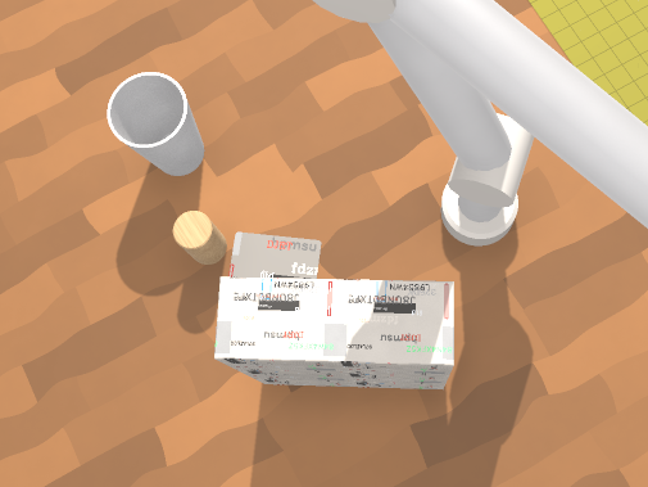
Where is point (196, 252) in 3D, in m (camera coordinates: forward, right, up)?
(0.791, -0.117, -0.008)

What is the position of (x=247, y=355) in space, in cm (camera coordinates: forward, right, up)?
(59.7, -5.3, -7.7)

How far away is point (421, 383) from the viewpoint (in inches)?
28.88

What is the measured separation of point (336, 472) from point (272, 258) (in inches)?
8.23

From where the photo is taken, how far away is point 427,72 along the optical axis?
527 mm

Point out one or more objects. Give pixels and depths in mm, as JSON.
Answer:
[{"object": "card", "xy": [273, 257], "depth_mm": 836}, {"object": "cup", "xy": [153, 120], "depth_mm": 842}, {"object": "box", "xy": [338, 332], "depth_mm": 595}, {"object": "cylinder", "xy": [199, 237], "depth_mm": 779}]

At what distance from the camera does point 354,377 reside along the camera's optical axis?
0.698 meters

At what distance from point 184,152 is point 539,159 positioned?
0.345 metres

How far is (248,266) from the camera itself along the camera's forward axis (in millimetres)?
837

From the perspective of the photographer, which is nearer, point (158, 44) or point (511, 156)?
point (511, 156)

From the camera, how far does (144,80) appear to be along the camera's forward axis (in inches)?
30.77

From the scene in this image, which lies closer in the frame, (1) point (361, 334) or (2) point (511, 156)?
(1) point (361, 334)

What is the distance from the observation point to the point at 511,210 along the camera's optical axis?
2.588ft

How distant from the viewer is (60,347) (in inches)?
32.94

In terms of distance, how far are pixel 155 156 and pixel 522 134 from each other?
1.092ft

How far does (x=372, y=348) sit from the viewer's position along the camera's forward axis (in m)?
0.589

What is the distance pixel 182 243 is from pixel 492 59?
0.415 metres
